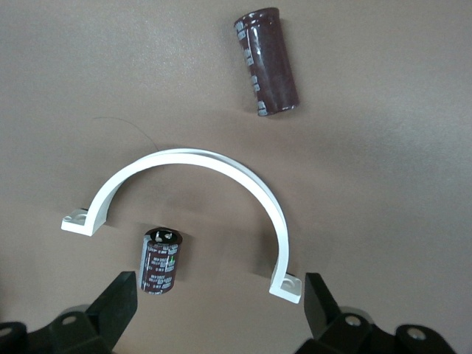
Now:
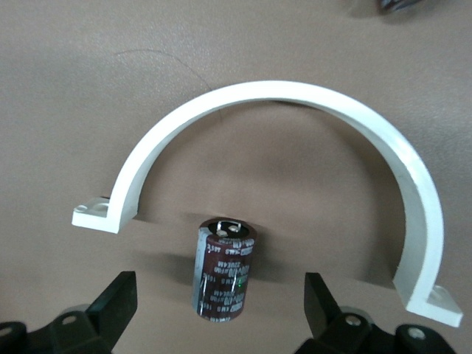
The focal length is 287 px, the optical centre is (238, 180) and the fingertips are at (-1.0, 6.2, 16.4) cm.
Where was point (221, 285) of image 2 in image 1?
[155, 271]
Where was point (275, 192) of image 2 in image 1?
[196, 214]
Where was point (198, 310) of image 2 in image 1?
[141, 287]
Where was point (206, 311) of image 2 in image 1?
[147, 287]
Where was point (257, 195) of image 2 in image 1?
[185, 214]
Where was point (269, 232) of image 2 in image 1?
[191, 238]
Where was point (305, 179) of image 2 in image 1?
[215, 207]
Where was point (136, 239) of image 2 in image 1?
[104, 238]
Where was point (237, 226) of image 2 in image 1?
[170, 234]
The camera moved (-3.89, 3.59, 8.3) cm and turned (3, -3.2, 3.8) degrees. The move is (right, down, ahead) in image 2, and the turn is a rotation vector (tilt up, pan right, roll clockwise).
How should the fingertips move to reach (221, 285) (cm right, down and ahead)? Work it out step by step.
Same point in image 1: (155, 271)
Lens distortion: small
Without the rotation = (155, 271) rotated by (-3, 3.2, -3.8) degrees = (177, 291)
Disparity in x = 177 - 221 = -44 px
Pixels from centre = 177 - 238 = -61 px
Depth = (focal length × move right - pixels from centre × move ahead) / disparity = (287 × (-3.89) - (-61) × 8.3) / (-44) = (-1116.43 - (-506.3)) / (-44) = -610.13 / (-44) = 13.9 cm
Right of the camera = (x - centre x) × depth / focal length = (221 - 238) × 13.9 / 287 = -0.8 cm
Down from the camera = (y - centre y) × depth / focal length = (285 - 180) × 13.9 / 287 = 5.1 cm
Offset = (right, down, depth) - fingertips = (-0.8, 5.1, 13.9) - (-1.0, 6.2, 16.4) = (0.2, -1.1, -2.5) cm
Would closing now pinch that exact spot? maybe
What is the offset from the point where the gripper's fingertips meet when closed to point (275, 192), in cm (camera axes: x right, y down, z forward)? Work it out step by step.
Same point in image 1: (196, 214)
Lens distortion: small
Without the rotation = (196, 214) rotated by (-3, 3.2, -3.8) degrees = (215, 231)
Disparity in x = 215 - 275 = -60 px
Pixels from centre = 215 - 238 = -23 px
Depth = (focal length × move right - pixels from centre × move ahead) / disparity = (287 × (-3.89) - (-23) × 8.3) / (-60) = (-1116.43 - (-190.9)) / (-60) = -925.53 / (-60) = 15.4 cm
Right of the camera = (x - centre x) × depth / focal length = (275 - 238) × 15.4 / 287 = 2.0 cm
Down from the camera = (y - centre y) × depth / focal length = (192 - 180) × 15.4 / 287 = 0.6 cm
Offset = (right, down, depth) - fingertips = (2.0, 0.6, 15.4) - (-1.0, 6.2, 16.4) = (3.0, -5.6, -1.0) cm
Would closing now pinch that exact spot? no
